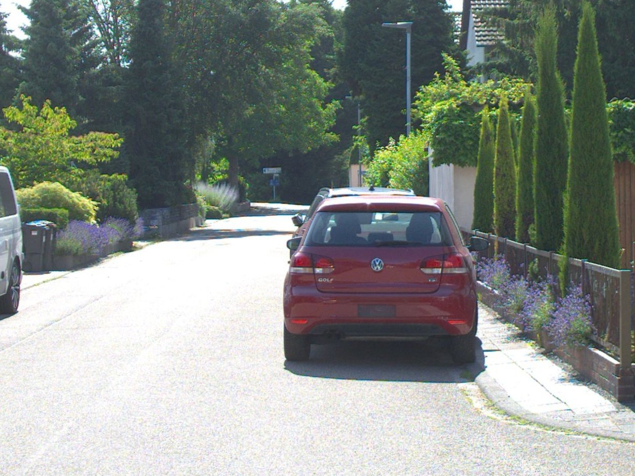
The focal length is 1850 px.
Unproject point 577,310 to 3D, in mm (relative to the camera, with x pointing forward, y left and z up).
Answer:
(15697, -2202, -614)

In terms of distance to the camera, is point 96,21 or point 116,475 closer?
point 116,475

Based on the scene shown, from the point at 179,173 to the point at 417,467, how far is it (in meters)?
52.2

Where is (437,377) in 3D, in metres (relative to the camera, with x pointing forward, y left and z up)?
(15.61, -1.01, -1.17)

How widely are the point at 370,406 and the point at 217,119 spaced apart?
54.6 meters

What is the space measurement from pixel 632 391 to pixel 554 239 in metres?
5.09

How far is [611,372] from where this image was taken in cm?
1406

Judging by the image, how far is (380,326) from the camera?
16.0 metres

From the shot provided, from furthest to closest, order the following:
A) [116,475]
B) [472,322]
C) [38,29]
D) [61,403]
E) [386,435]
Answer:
[38,29] > [472,322] > [61,403] > [386,435] > [116,475]

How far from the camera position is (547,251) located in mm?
18306

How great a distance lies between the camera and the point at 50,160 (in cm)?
4761

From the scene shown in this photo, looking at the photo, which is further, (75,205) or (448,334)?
(75,205)

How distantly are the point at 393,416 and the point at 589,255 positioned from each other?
3.91m

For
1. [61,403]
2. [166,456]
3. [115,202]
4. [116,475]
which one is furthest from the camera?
[115,202]

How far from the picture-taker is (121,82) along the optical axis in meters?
61.7

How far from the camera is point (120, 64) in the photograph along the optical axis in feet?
217

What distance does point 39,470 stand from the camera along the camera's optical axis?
1028cm

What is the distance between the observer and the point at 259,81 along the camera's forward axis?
6774 cm

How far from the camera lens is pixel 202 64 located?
64.8m

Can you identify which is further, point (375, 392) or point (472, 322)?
point (472, 322)

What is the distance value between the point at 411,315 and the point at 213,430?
13.8 ft

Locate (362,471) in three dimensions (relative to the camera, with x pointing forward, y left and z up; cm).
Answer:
(1035, -25, -130)

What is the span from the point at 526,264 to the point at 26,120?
37804mm
